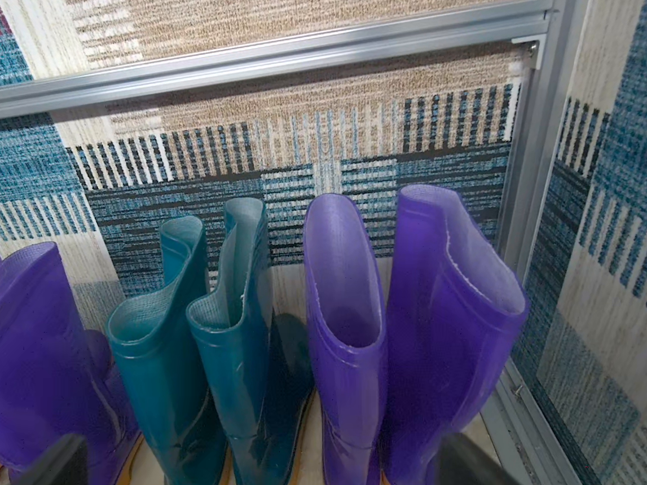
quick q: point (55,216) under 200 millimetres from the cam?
nope
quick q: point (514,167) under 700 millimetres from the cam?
yep
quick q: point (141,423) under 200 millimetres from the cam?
nope
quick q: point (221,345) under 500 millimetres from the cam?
yep
